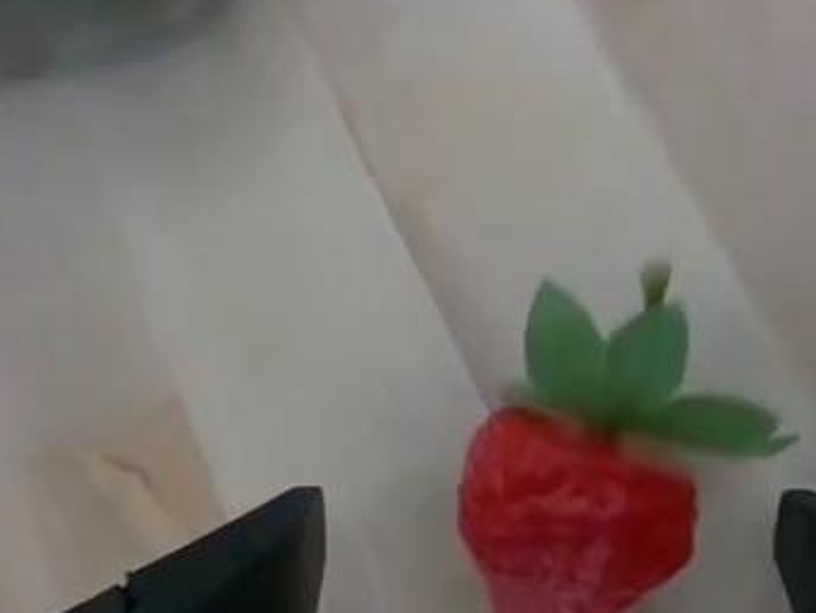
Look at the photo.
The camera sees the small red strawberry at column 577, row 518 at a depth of 10 centimetres.
